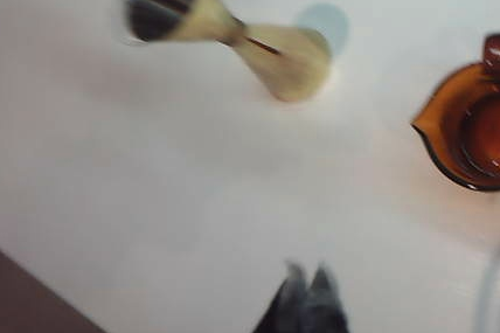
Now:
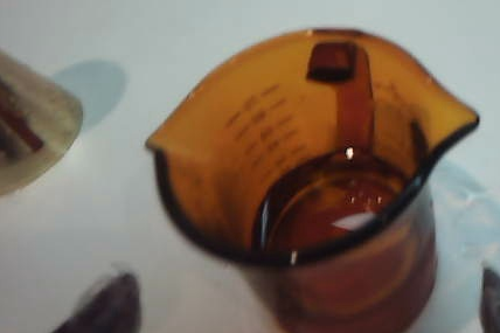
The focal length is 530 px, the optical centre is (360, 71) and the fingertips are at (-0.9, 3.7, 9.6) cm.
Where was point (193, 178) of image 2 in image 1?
[438, 138]
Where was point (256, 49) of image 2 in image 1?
[456, 72]
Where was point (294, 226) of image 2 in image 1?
[477, 126]
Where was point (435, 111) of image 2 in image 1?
out of view
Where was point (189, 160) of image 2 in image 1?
[433, 127]
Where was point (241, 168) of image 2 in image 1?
[451, 116]
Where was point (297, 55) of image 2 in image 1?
[476, 69]
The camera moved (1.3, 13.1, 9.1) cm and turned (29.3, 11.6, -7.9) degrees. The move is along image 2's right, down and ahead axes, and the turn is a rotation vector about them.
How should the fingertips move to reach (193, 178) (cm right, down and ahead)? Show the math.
Same point in image 1: (438, 138)
Lens distortion: small
Corrected for the turn = (438, 138) rotated by (-29.3, -11.6, 7.9) degrees = (299, 466)
Shift in y = 466 - 178 = 288 px
Pixels from centre = 466 - 71 = 395 px
Depth = (focal length × move down - pixels from centre × move ahead) / shift = (530 × 13.1 - 395 × 9.1) / 288 = (6943 - 3594.5) / 288 = 3348.5 / 288 = 11.6 cm
Right of the camera = (x - centre x) × depth / focal length = (193 - 360) × 11.6 / 530 = -3.7 cm
Down from the camera = (y - centre y) × depth / focal length = (178 - 71) × 11.6 / 530 = 2.3 cm
From the fingertips = (right, down, depth) - fingertips = (-3.7, 2.3, 11.6) - (-0.9, 3.7, 9.6) = (-2.8, -1.4, 2.0) cm
Between the fingers? no
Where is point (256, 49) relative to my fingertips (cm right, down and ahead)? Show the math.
Same point in image 1: (456, 72)
Lens distortion: small
Corrected for the turn = (456, 72) rotated by (-29.3, -11.6, 7.9) degrees = (330, 375)
Shift in y = 375 - 49 = 326 px
Pixels from centre = 375 - 71 = 304 px
Depth = (focal length × move down - pixels from centre × move ahead) / shift = (530 × 13.1 - 304 × 9.1) / 326 = (6943 - 2766.4) / 326 = 4176.6 / 326 = 12.8 cm
Right of the camera = (x - centre x) × depth / focal length = (256 - 360) × 12.8 / 530 = -2.5 cm
Down from the camera = (y - centre y) × depth / focal length = (49 - 71) × 12.8 / 530 = -0.5 cm
From the fingertips = (right, down, depth) - fingertips = (-2.5, -0.5, 12.8) - (-0.9, 3.7, 9.6) = (-1.6, -4.2, 3.2) cm
Between the fingers? no
